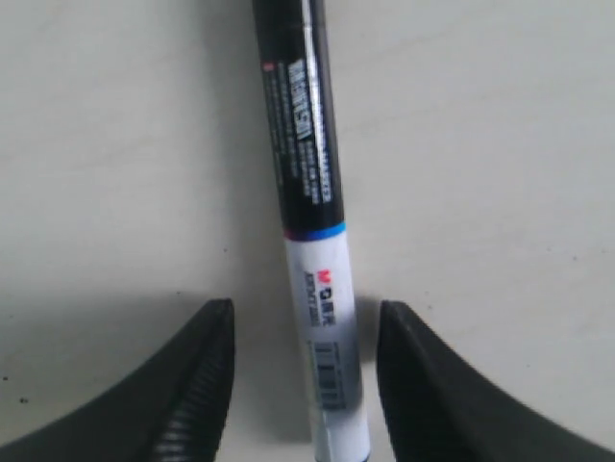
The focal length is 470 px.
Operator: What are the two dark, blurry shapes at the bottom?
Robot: They look like the fingers of the gripper.
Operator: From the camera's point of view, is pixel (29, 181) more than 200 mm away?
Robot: nope
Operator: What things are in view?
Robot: A black and white marker or pen on a pale surface, with two dark gripper fingers at the bottom edge.
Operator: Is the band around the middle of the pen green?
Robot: No, the band around its middle is blue.
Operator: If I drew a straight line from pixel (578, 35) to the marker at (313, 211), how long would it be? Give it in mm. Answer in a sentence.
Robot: distance from pixel (578, 35) to the marker at (313, 211) is roughly 67 mm
